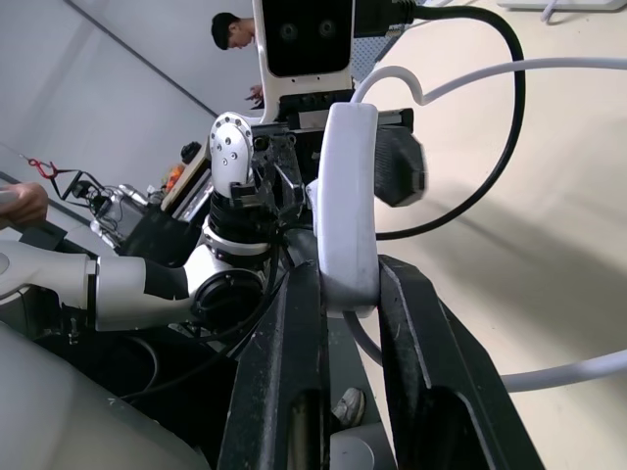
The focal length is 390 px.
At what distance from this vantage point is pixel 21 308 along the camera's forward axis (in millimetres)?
303

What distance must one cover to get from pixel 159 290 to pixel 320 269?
0.304m

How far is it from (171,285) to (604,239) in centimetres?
33.6

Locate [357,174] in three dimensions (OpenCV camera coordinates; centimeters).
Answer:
(1.2, -1.5, 9.6)

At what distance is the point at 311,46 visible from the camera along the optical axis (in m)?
0.176

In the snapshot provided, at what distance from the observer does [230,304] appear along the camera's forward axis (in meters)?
0.356

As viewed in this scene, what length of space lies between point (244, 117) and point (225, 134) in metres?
0.022

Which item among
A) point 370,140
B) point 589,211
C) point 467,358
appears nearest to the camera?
point 467,358

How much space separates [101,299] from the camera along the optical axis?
0.334m

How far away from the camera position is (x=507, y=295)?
0.257 metres

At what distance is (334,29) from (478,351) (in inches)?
6.13

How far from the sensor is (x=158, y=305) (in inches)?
13.92

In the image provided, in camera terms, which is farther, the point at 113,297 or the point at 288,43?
the point at 113,297

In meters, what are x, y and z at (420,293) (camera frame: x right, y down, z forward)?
(0.022, 0.011, 0.075)

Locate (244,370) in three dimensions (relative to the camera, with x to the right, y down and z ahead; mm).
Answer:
(-11, 22, 64)

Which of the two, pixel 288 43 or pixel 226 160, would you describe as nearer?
pixel 288 43

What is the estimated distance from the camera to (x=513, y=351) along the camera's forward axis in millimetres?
232

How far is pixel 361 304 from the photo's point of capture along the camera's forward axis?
86 mm

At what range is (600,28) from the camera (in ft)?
1.120

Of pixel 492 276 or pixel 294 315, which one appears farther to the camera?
pixel 492 276

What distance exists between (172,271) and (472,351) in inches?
13.55

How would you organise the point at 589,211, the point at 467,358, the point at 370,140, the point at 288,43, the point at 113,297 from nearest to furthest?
1. the point at 467,358
2. the point at 370,140
3. the point at 288,43
4. the point at 589,211
5. the point at 113,297

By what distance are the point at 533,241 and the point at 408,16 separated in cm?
17.4
